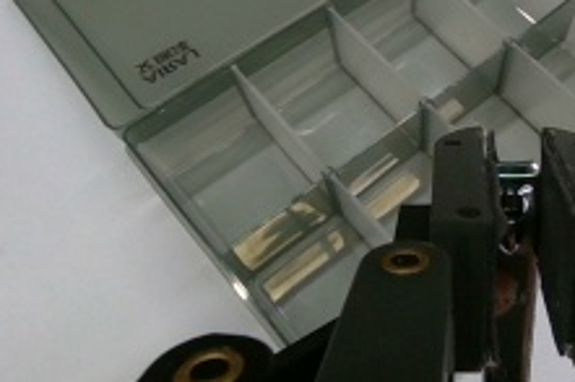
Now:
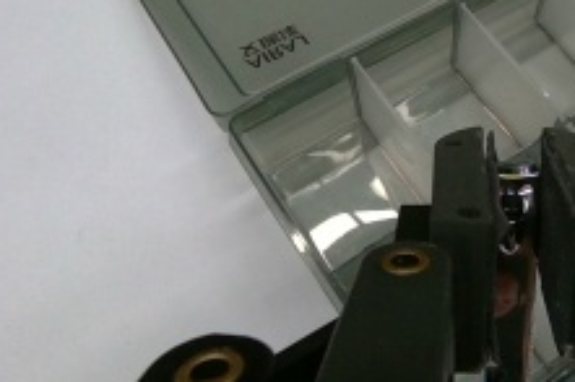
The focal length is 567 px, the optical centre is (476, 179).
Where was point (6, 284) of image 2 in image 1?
out of view
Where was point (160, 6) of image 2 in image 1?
[56, 35]
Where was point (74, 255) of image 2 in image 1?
out of view
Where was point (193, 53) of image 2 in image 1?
[92, 75]
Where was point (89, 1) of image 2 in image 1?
out of view
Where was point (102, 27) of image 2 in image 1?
[5, 59]
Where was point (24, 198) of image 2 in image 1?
out of view
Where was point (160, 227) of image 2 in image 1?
[77, 236]
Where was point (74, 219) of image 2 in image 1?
out of view
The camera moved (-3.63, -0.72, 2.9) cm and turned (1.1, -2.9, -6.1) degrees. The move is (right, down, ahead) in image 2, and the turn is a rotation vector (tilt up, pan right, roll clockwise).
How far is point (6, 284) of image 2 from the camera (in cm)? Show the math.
In image 1: out of view, so can't triangulate
Estimated depth ~ 19.5 cm
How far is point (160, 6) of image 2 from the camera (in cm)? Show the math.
In image 1: (56, 35)
Lens distortion: small
Corrected for the turn = (56, 35) rotated by (-1.1, 2.9, 6.1) degrees = (117, 11)
Disparity in x = 117 - 160 = -43 px
Pixels from centre = 117 - 476 = -359 px
Depth = (focal length * move right - pixels from centre * move ahead) / disparity = (567 * (-3.63) - (-359) * 2.9) / (-43) = (-2058.21 - (-1041.1)) / (-43) = -1017.11 / (-43) = 23.7 cm
